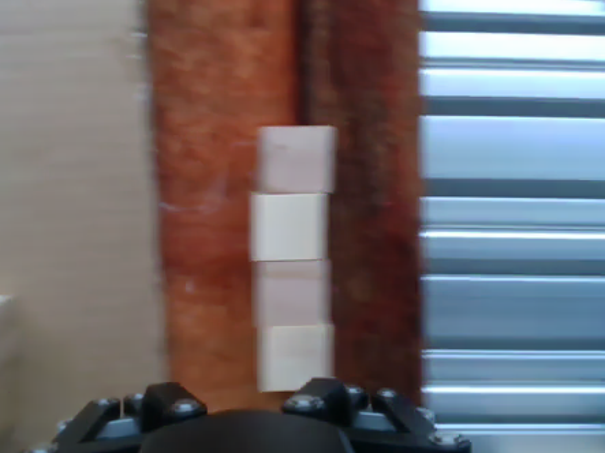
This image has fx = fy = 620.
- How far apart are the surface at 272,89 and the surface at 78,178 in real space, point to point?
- 10.1 centimetres
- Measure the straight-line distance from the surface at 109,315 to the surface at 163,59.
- 12.6 centimetres
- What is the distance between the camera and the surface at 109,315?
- 29.3 centimetres
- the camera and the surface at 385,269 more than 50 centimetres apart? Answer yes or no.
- no
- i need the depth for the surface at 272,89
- 29.5 centimetres
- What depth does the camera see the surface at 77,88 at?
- 27.9 centimetres
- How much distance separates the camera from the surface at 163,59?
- 28.9 centimetres
